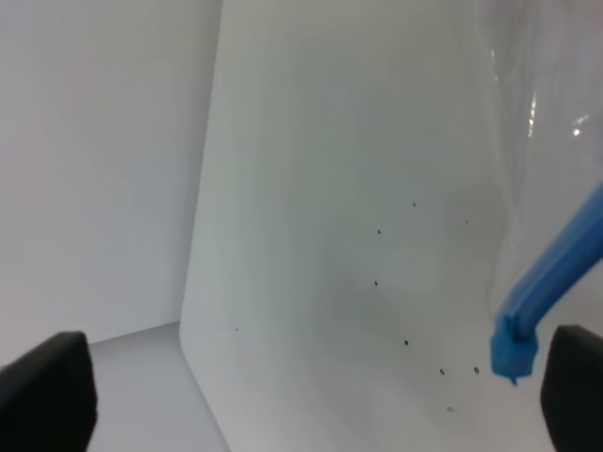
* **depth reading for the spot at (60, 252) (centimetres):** 51.9
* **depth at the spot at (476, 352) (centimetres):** 28.9
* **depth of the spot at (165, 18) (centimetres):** 42.8
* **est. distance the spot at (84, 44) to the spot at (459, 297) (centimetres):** 31.1
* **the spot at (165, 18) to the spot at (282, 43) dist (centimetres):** 10.8
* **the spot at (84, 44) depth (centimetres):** 41.0
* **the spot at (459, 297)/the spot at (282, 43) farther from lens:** spot at (282, 43)
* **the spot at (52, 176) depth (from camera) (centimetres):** 46.6
